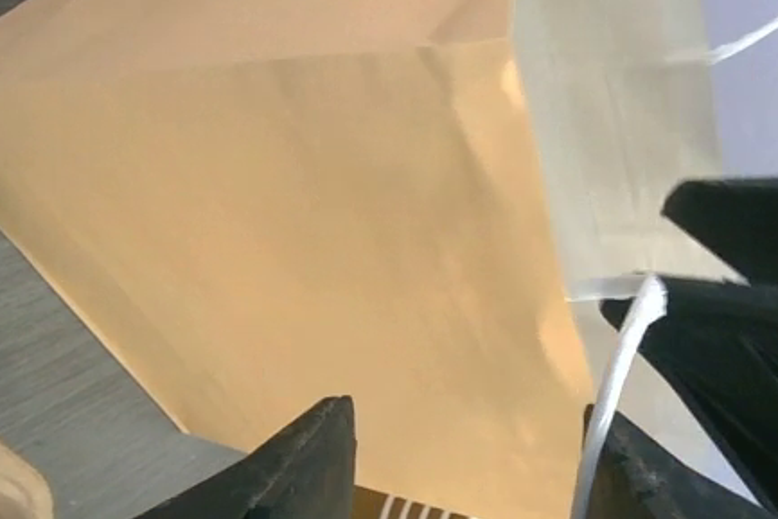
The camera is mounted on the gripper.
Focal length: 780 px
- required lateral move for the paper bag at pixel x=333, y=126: left
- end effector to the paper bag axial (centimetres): 8.0
